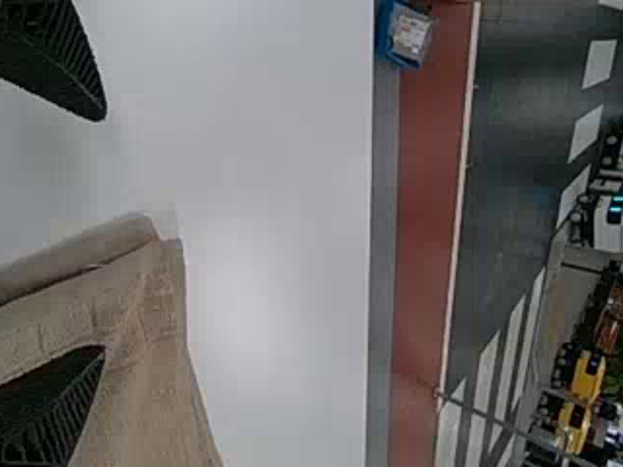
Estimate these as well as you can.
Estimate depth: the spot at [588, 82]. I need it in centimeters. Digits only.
589.7

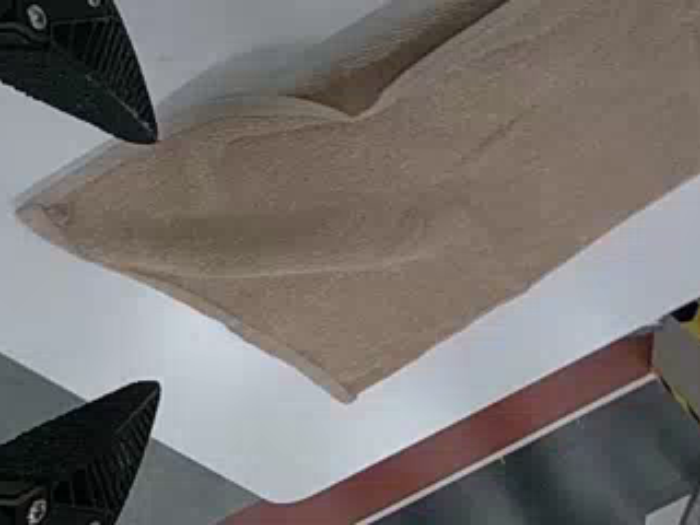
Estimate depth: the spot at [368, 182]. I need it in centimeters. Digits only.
31.4

